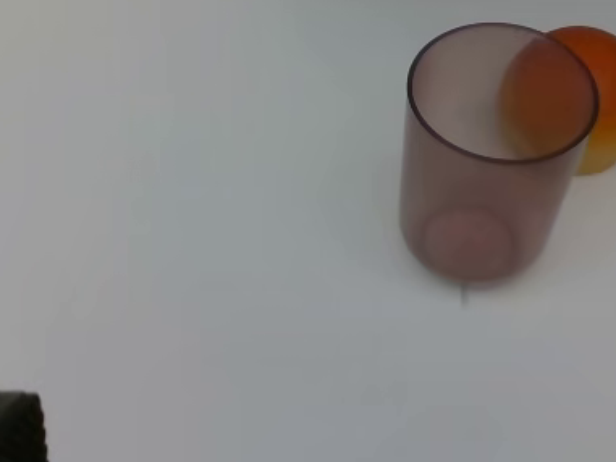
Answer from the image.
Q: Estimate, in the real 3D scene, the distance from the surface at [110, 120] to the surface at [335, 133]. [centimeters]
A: Going straight from the surface at [110, 120] to the surface at [335, 133] covers 11.1cm.
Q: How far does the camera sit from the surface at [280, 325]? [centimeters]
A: From the lens, the surface at [280, 325] is about 42.2cm away.
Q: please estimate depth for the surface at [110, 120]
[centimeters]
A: The surface at [110, 120] is at a depth of 48.2cm.
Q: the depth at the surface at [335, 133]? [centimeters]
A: The surface at [335, 133] is at a depth of 47.6cm.
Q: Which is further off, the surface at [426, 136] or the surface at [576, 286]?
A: Of the two, the surface at [426, 136] and the surface at [576, 286], the farther is the surface at [576, 286].
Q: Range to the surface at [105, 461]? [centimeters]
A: As far as I can tell, the surface at [105, 461] is 39.2cm from the camera.
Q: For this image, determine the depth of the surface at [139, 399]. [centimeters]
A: From the viewpoint of this photo, the surface at [139, 399] is 40.6cm away.
